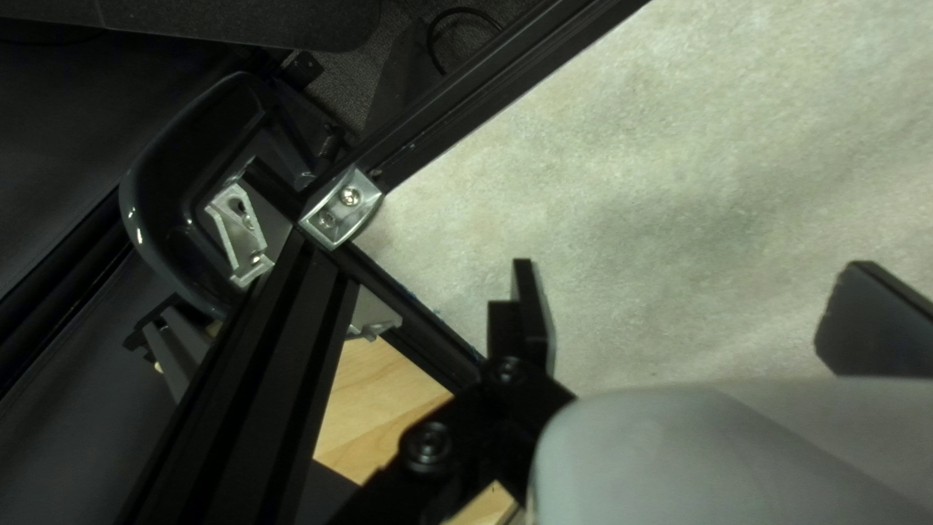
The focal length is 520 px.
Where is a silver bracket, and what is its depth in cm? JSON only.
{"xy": [341, 206], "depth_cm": 22.6}
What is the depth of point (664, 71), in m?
0.199
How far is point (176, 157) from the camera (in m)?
0.241
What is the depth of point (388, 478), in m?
0.093
